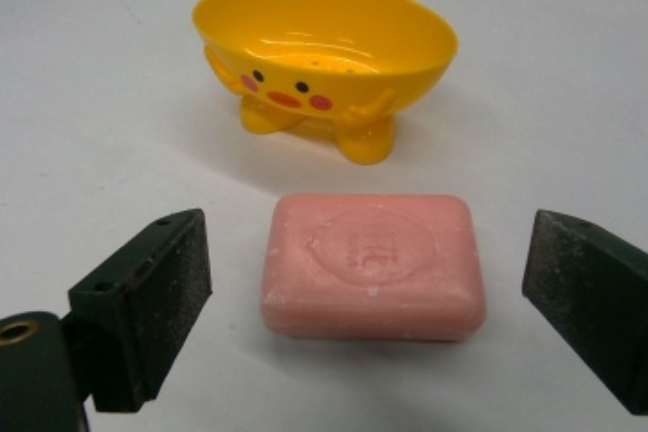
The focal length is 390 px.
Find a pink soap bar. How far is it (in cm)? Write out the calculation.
Position in the image: (373, 270)
Edge pixels: (265, 267), (479, 267)
Span in pixels = 479 - 265 = 214 px
Real span ≈ 7.5 cm
Distance from the camera = focal length × real span / span in pixels = 390 × 7.5 / 214 = 13.7 cm
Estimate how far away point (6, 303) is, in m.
0.162
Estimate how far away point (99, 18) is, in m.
0.300
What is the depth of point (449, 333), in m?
0.134
